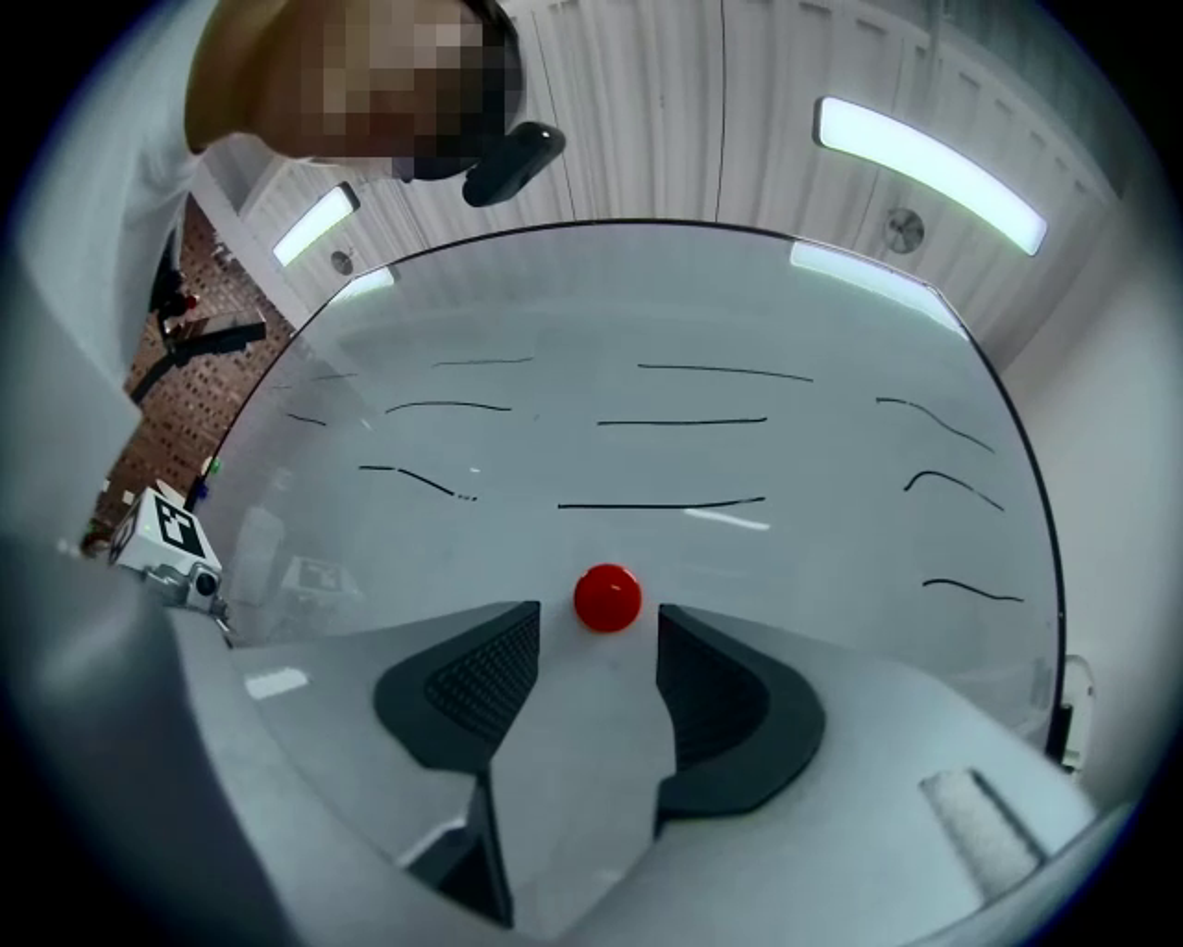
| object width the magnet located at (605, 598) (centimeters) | 3.0 |
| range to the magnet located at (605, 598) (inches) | 4.5 |
